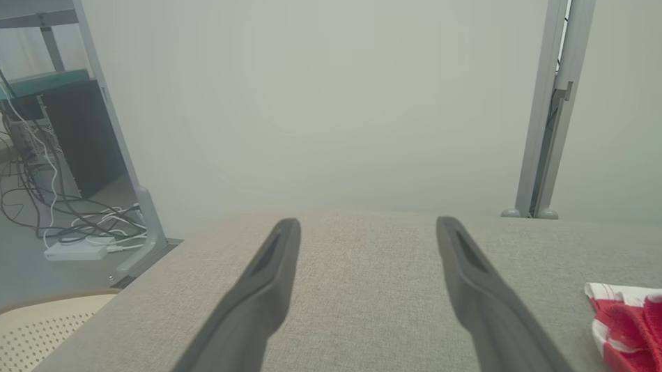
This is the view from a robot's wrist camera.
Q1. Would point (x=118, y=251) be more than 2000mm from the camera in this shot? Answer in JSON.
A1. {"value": false}

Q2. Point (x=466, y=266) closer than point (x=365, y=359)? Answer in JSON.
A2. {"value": true}

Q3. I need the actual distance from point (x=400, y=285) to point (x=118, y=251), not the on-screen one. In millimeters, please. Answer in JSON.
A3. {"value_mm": 1124}

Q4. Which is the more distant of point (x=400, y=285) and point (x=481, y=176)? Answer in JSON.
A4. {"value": "point (x=481, y=176)"}

